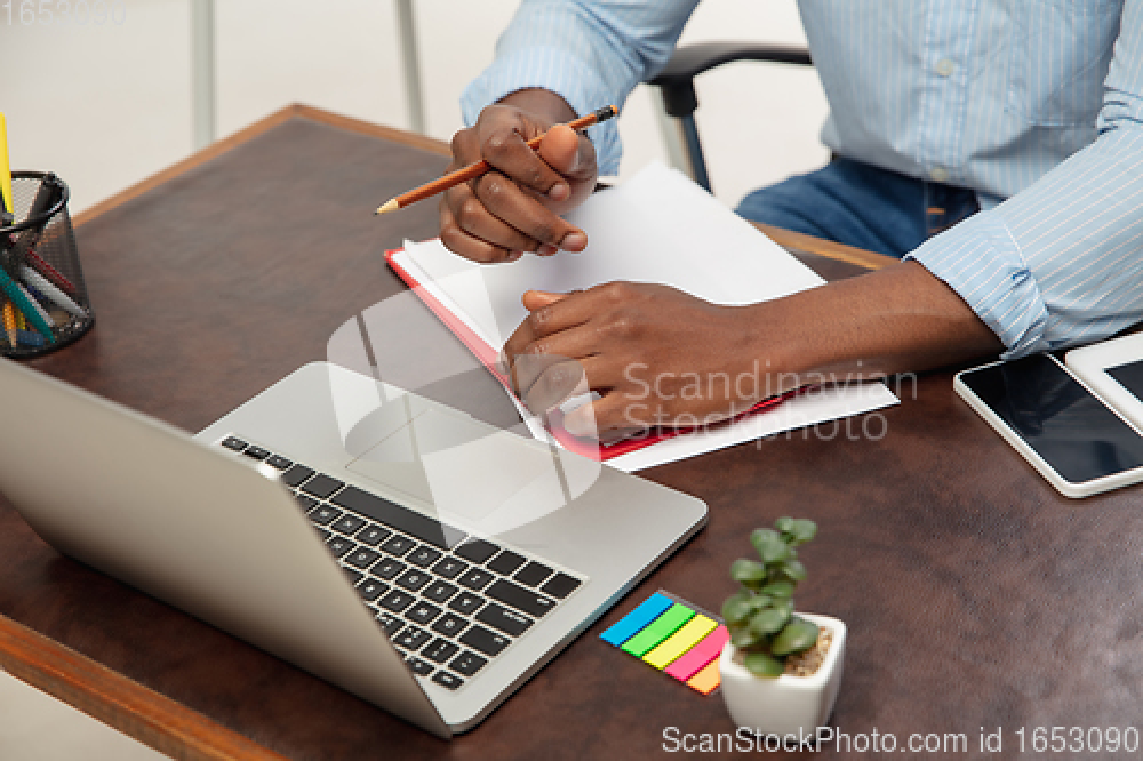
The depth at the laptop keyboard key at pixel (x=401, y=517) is 39.1 inches.
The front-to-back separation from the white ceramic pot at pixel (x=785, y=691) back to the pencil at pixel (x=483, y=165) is 14.9 inches.
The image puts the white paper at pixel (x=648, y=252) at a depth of 49.5 inches.
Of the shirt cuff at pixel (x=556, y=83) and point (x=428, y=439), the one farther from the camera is the shirt cuff at pixel (x=556, y=83).
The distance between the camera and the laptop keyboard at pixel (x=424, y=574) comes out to 37.4 inches.
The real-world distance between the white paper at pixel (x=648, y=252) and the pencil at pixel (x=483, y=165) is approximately 5.7 inches.
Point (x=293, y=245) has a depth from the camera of 51.5 inches.
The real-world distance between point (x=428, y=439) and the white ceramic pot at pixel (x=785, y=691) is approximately 12.8 inches.
